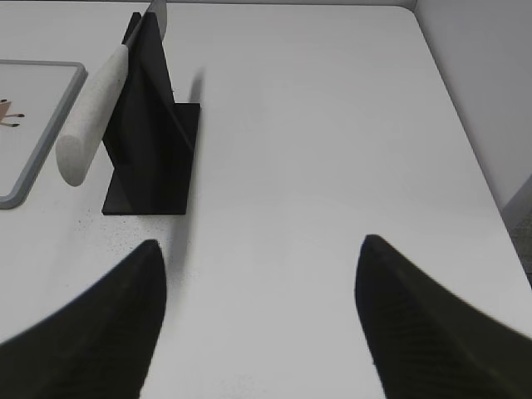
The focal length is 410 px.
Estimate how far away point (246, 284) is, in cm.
34.8
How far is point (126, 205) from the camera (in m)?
0.391
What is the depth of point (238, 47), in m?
0.561
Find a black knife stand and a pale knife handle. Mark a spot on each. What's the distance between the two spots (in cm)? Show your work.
Black knife stand: pixel (150, 133), depth ≈ 37.4 cm
Pale knife handle: pixel (86, 124), depth ≈ 25.3 cm
Difference in the image plane ≈ 1.1 cm
Depth difference = 37.4 - 25.3 = 12.1 cm
Distance = √(difference in the image plane² + depth difference²) = √(1.1² + 12.1²) = 12.1 cm
